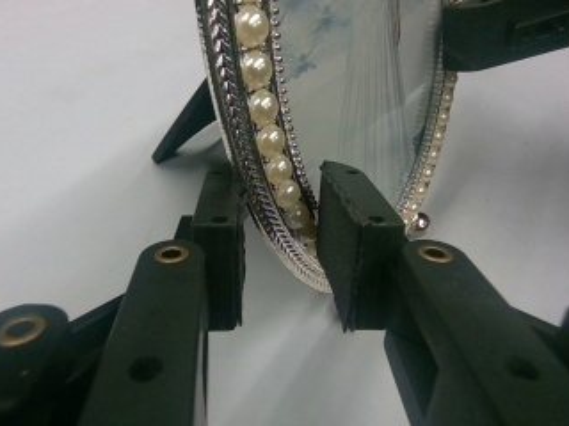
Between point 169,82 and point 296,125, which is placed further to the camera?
point 169,82

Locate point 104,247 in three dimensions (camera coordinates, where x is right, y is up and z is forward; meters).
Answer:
(-0.076, -0.015, 0.157)

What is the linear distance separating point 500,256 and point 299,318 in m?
0.10

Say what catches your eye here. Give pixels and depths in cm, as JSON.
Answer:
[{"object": "dark prop leg", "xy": [185, 125], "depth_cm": 18.5}]

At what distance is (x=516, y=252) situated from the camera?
0.19 meters

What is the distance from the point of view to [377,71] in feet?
0.43

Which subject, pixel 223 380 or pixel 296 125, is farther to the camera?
pixel 223 380

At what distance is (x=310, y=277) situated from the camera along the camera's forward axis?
11.6cm

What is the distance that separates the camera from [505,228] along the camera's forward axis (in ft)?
0.64

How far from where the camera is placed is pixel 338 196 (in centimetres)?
9.0

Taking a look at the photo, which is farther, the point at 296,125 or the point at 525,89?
the point at 525,89

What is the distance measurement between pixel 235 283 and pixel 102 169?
133 millimetres

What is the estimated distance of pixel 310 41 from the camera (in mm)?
106

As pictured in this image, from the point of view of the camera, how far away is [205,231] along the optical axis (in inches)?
3.02

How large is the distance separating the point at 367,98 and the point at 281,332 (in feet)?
0.29

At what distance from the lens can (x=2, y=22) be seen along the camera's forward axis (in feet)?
0.83

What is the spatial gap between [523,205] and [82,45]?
285 mm

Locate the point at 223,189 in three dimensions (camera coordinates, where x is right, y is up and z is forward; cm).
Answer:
(-1.5, 0.6, 9.2)
